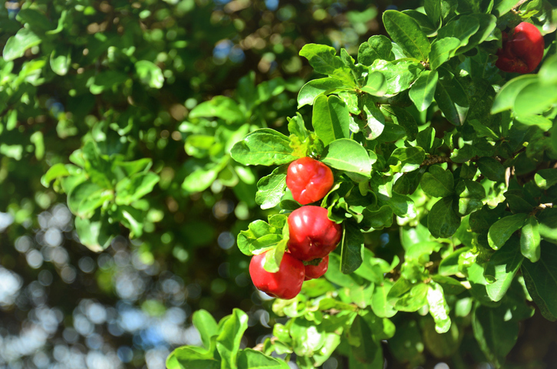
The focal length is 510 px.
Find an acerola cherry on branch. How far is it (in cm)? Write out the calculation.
Pixel: (312, 233)
Edge pixels: (305, 206), (318, 258)
Size in pixels = √((318 - 305)² + (258 - 206)²) = 54 px
True size ≈ 2.0 cm
Distance from the camera = focal length × true size / size in pixels = 510 × 2.0 / 54 = 18.9 cm
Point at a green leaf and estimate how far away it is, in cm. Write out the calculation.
Pixel: (263, 149)
Edge pixels: (230, 150), (291, 147)
Size in pixels = √((291 - 230)² + (150 - 147)²) = 61 px
True size ≈ 2.5 cm
Distance from the camera = focal length × true size / size in pixels = 510 × 2.5 / 61 = 20.9 cm
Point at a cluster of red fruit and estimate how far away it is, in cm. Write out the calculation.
Pixel: (301, 234)
Edge pixels: (285, 298), (321, 163)
Size in pixels = √((321 - 285)² + (298 - 163)²) = 140 px
True size ≈ 5.4 cm
Distance from the camera = focal length × true size / size in pixels = 510 × 5.4 / 140 = 19.7 cm
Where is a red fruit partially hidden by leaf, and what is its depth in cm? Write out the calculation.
Pixel: (279, 278)
Edge pixels: (249, 271), (303, 281)
Size in pixels = √((303 - 249)² + (281 - 271)²) = 55 px
True size ≈ 2.2 cm
Distance from the camera = focal length × true size / size in pixels = 510 × 2.2 / 55 = 20.4 cm
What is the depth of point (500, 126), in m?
0.230
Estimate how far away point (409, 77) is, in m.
0.206
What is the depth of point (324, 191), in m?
0.197
